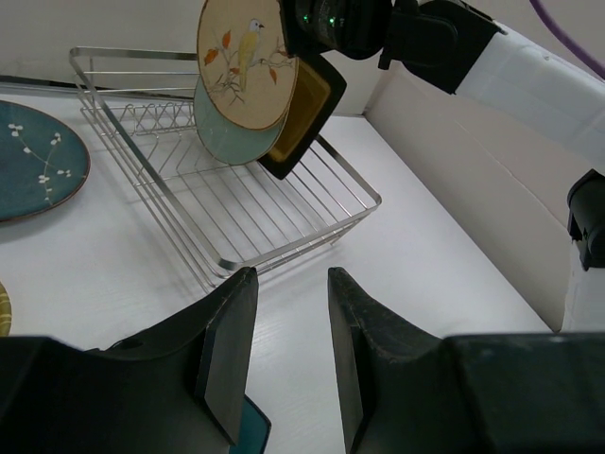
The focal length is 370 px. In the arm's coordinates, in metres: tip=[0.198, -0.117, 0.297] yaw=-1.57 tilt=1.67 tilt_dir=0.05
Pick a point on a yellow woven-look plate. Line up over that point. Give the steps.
Yellow woven-look plate: pixel (5, 303)
Spot straight below the gripper: below the picture
Offset right in the picture ≈ -0.182 m
Offset up in the picture ≈ 0.102 m
Picture right, in the arm's axes = (cos(yaw), sin(yaw)) = (cos(-1.57), sin(-1.57)) = (0.001, -1.000)
Picture up, in the arm's axes = (-sin(yaw), cos(yaw)) = (1.000, 0.001)
Move = offset right × picture right + offset up × picture up = -0.182 × (0.001, -1.000) + 0.102 × (1.000, 0.001) = (0.102, 0.182) m
Goal = tip + move = (0.198, -0.117) + (0.102, 0.182) = (0.300, 0.065) m
Length of the move = √(0.102² + 0.182²) = 0.209 m
Lined up already (within 0.02 m)? 0.209 ≥ 0.02, so no
